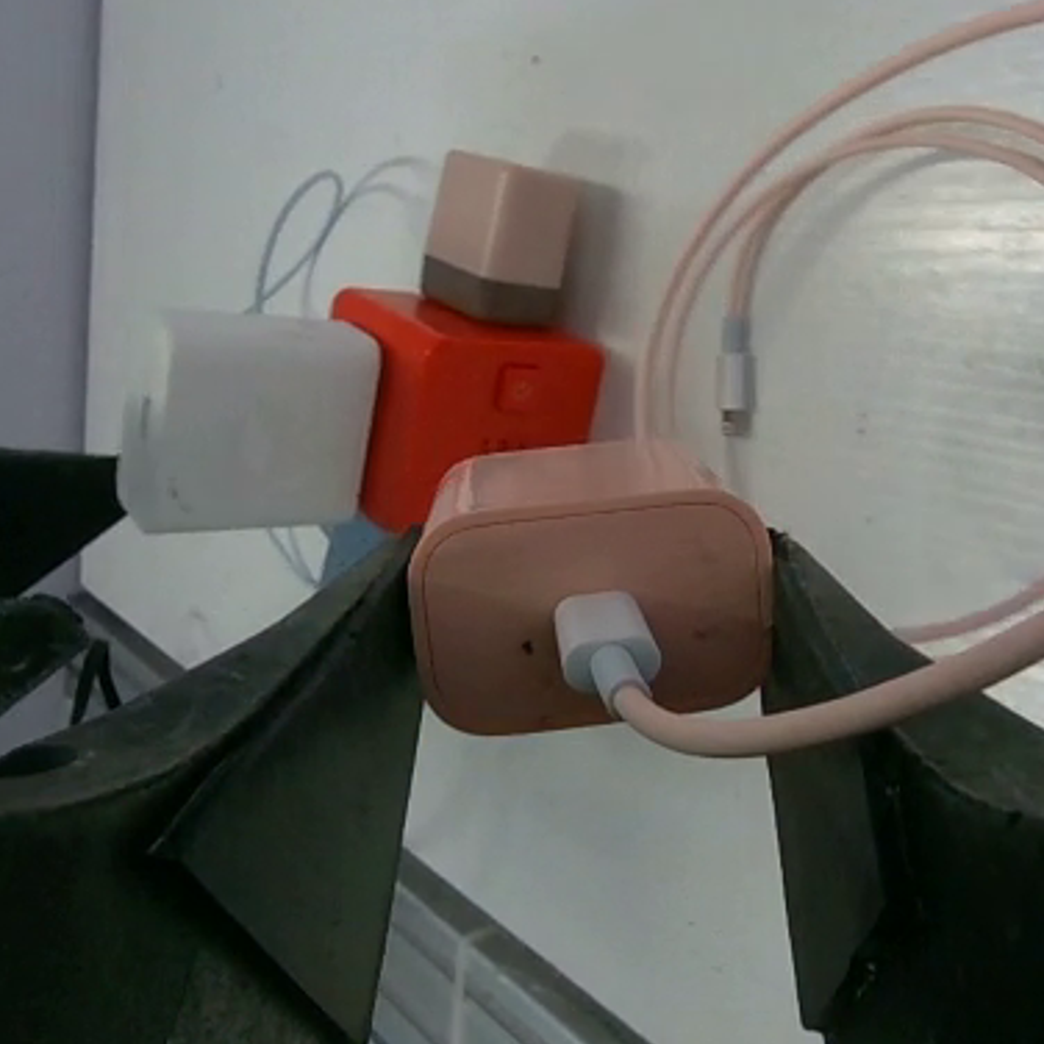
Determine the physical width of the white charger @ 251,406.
2.3 inches
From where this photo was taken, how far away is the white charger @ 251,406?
10.4 inches
